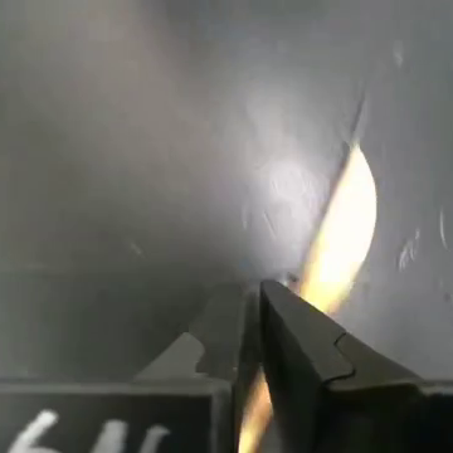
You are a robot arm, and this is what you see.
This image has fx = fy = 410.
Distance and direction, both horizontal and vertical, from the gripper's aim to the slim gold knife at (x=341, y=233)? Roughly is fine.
Right: 30 mm / up: 9 mm
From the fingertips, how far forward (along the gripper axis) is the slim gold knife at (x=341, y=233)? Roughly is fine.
About 24 mm
